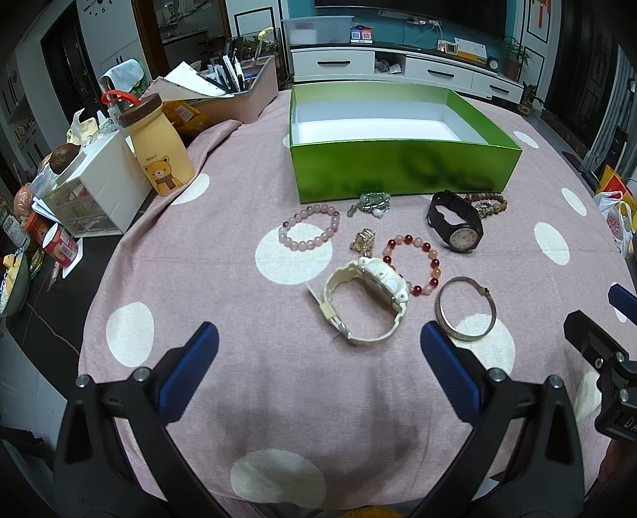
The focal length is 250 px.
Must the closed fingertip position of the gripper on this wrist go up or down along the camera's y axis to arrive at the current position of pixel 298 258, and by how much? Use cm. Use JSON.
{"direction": "up", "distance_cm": 3.0}

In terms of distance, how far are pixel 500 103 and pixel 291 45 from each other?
1.902m

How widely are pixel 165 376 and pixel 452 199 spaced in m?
0.284

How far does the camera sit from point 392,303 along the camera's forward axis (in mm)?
168

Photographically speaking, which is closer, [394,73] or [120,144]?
[120,144]

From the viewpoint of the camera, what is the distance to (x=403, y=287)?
0.160 meters

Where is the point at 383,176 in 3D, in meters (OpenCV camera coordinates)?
(0.066, -0.078, 0.236)

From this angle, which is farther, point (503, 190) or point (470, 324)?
point (503, 190)

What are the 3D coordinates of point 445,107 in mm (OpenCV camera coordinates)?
(231, -263, 343)

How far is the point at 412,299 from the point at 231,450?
0.623ft

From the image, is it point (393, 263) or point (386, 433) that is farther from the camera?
point (393, 263)

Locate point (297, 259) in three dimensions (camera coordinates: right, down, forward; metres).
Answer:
(-0.019, 0.006, 0.222)

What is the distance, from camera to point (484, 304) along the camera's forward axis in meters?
0.181

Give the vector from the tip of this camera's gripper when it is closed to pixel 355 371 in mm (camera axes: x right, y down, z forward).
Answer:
(27, 52, 32)

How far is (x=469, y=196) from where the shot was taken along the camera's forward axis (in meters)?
0.245

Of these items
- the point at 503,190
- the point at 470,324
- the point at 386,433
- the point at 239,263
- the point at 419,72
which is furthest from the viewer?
the point at 419,72

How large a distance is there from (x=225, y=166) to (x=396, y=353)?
12.43 inches

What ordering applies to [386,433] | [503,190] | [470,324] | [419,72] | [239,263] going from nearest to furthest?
1. [386,433]
2. [470,324]
3. [239,263]
4. [503,190]
5. [419,72]

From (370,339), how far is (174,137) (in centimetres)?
33.2

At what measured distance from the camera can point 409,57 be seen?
1277 mm

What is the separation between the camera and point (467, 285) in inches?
7.59

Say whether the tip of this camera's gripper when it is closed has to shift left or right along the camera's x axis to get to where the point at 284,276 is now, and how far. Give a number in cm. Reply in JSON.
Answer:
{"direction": "left", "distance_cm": 2.9}

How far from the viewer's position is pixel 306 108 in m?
0.350

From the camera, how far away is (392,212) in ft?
0.813

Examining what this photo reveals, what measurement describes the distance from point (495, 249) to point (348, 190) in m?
0.173

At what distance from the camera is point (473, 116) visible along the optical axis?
0.903 ft

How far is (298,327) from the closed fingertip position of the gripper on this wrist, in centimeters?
6.2
